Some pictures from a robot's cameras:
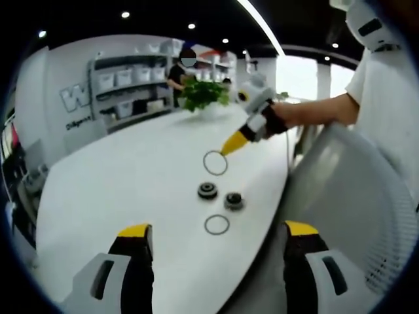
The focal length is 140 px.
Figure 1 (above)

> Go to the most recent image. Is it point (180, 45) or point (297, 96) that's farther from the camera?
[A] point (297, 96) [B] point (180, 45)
A
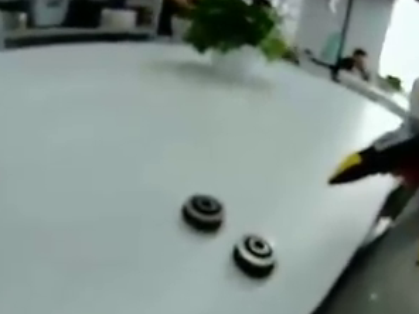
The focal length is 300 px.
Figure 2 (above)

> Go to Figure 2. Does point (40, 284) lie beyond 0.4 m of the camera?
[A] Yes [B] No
B
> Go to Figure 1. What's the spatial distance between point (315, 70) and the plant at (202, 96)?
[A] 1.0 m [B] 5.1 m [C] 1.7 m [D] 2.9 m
B
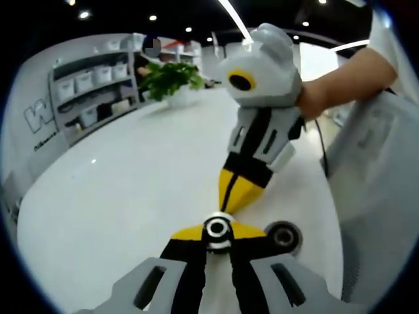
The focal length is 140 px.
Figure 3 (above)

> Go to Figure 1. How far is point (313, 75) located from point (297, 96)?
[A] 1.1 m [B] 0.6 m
A
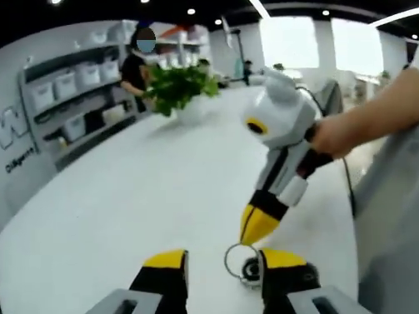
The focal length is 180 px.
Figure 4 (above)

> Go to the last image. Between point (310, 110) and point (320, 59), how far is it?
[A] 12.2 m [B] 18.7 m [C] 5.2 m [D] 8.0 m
C
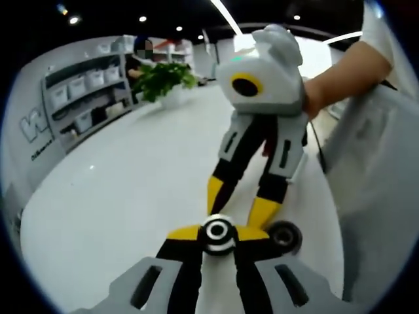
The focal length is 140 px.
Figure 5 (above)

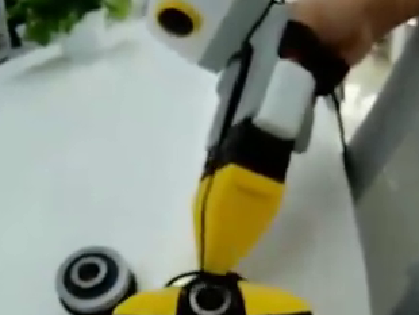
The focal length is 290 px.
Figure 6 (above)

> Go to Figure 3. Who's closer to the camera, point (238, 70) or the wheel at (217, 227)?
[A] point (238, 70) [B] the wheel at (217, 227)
A
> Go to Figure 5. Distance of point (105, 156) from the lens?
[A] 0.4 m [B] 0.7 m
A
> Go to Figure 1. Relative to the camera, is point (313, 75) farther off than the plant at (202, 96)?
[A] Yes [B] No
A
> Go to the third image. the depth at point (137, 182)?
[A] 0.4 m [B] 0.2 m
B
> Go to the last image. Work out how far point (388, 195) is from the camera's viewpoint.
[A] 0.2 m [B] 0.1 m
A
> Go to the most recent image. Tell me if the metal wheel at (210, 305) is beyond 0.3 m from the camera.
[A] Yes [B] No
B
